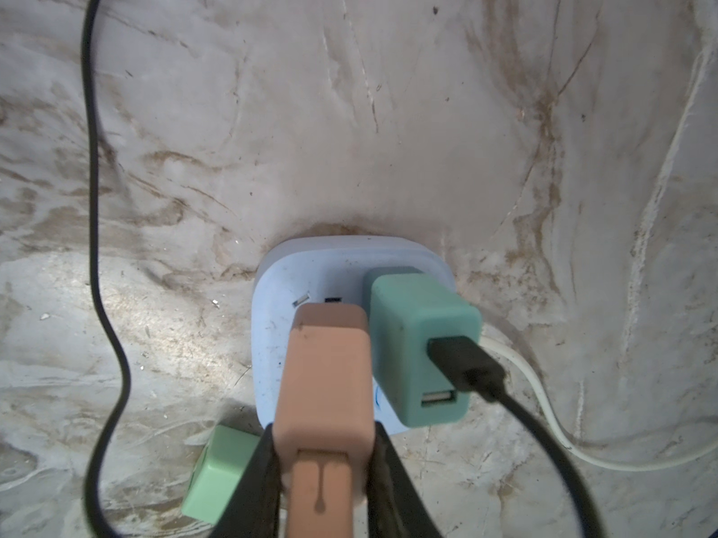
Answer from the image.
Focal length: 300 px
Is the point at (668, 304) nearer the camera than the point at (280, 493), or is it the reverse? The point at (280, 493) is nearer.
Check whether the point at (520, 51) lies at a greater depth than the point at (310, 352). yes
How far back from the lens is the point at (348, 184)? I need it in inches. Looks like 5.9 in.
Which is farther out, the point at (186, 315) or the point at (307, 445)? The farther one is the point at (186, 315).
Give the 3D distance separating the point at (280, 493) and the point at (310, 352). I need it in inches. Roughly 1.3 in.
